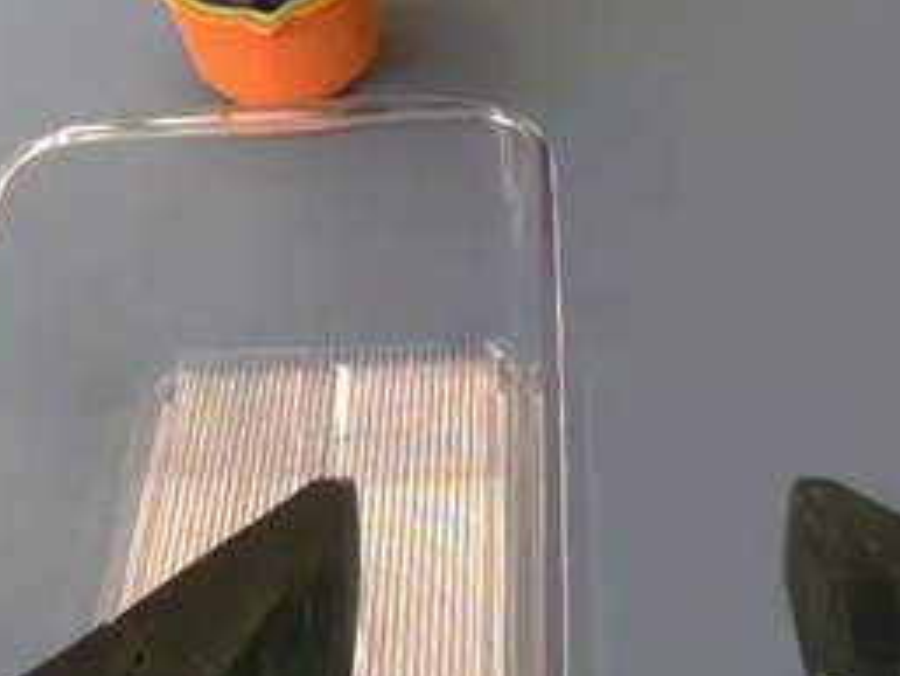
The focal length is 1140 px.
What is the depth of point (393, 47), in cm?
47.6
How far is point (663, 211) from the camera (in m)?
0.410
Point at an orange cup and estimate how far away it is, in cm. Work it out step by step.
Location: (295, 61)
Edge pixels: (192, 56), (380, 36)
Size in the image = √((380 − 192)² + (56 − 36)²) = 189 px
True size ≈ 7.3 cm
Depth = focal length × true size ÷ size in the image = 1140 × 7.3 ÷ 189 = 44.0 cm
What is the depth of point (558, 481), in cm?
34.6
